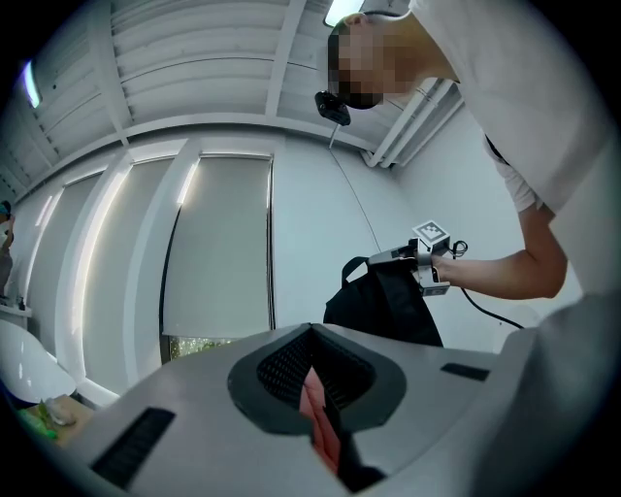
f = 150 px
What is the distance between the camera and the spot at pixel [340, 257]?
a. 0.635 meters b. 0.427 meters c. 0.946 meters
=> c
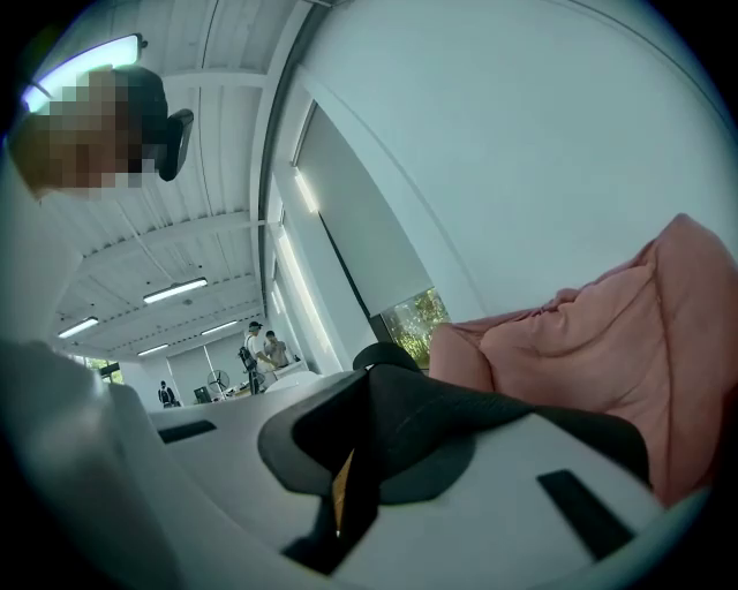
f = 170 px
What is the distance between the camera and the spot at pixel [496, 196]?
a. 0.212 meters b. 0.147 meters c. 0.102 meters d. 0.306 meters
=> d
